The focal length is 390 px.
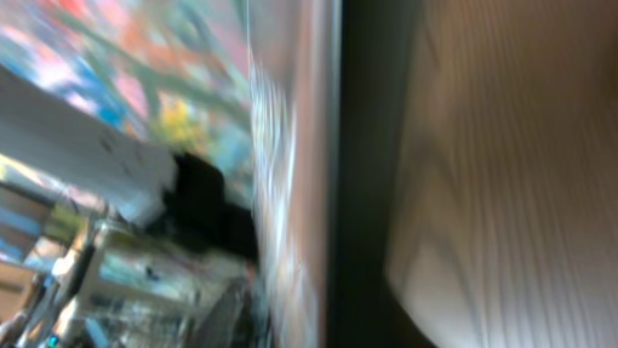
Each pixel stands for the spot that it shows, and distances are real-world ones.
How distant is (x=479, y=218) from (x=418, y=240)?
0.171 feet

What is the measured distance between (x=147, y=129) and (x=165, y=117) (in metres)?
0.103

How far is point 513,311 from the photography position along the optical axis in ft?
0.807

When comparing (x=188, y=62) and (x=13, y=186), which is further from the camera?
(x=13, y=186)

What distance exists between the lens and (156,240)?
0.371m

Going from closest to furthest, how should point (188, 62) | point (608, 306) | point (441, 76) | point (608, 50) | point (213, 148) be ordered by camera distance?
1. point (608, 306)
2. point (608, 50)
3. point (441, 76)
4. point (188, 62)
5. point (213, 148)

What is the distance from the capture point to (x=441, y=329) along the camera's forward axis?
277 mm

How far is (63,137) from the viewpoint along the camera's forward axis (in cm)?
30.3

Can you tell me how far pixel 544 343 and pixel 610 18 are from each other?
0.214 meters

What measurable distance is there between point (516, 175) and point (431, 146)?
0.272ft

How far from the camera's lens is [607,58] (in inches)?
10.23

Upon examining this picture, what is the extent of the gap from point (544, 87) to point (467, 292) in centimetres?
15.5

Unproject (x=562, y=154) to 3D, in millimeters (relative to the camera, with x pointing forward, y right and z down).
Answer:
(259, 162, -13)

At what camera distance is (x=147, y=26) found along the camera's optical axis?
0.919 metres

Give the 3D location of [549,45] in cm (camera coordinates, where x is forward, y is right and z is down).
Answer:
(29.6, 17.8, -9.6)

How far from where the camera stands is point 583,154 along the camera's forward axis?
249mm

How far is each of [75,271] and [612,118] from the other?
5.139 ft

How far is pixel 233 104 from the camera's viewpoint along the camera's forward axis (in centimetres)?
111.2

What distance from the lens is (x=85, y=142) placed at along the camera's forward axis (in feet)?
1.033

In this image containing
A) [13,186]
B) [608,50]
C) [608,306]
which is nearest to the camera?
[608,306]

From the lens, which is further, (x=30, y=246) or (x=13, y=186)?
(x=30, y=246)

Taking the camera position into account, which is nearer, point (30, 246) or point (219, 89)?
point (219, 89)

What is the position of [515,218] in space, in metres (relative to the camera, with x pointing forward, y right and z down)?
(0.267, 0.136, 0.029)
